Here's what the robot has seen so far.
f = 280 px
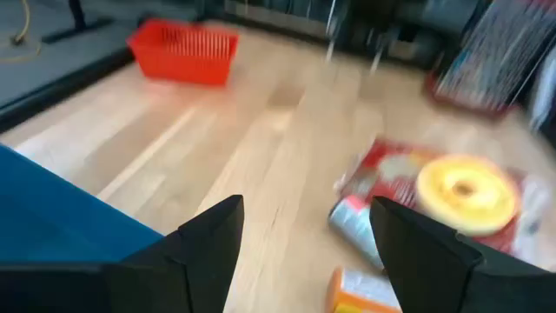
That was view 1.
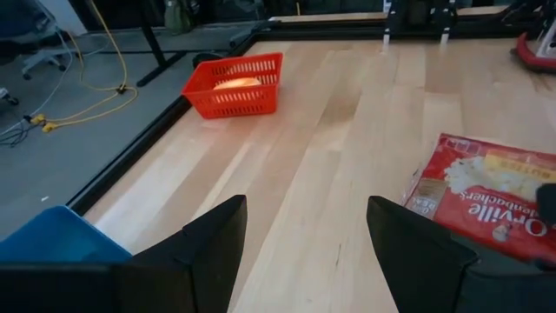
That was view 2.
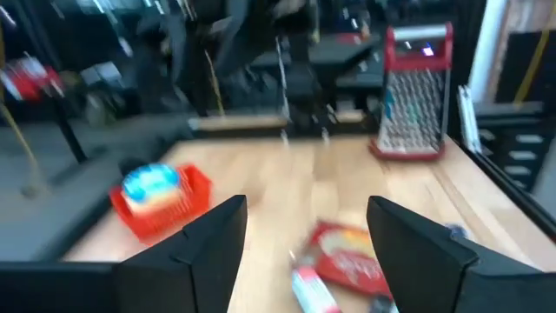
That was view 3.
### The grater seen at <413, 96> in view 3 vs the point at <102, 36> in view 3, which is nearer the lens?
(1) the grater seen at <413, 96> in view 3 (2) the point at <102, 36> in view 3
1

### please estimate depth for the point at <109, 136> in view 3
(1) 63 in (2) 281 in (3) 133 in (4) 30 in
3

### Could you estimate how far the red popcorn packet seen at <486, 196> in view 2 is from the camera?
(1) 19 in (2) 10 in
2

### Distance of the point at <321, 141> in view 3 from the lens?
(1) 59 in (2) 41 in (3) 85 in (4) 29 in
4

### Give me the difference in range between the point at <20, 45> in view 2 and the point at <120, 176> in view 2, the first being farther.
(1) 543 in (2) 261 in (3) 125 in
3

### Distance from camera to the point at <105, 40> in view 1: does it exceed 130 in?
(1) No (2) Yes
1

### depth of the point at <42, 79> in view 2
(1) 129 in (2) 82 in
1

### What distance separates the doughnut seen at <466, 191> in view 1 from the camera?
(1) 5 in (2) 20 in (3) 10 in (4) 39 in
3

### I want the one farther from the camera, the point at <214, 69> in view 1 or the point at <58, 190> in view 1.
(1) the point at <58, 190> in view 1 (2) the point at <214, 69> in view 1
2

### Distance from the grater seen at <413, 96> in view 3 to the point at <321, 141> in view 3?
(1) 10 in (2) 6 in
1

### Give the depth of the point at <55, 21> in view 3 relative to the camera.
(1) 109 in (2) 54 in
1

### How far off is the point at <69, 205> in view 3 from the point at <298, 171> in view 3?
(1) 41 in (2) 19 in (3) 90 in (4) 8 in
3

